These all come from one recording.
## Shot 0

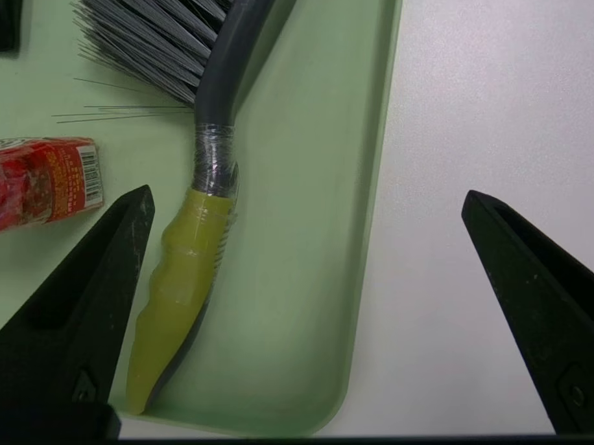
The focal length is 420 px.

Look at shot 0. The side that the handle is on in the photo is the left.
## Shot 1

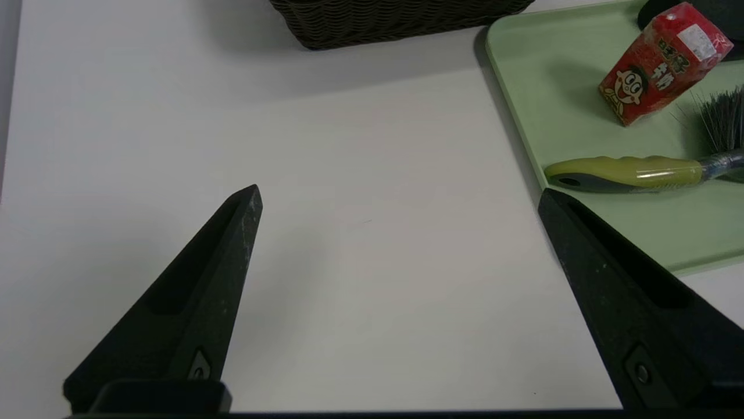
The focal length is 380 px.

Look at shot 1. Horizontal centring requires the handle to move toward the left.
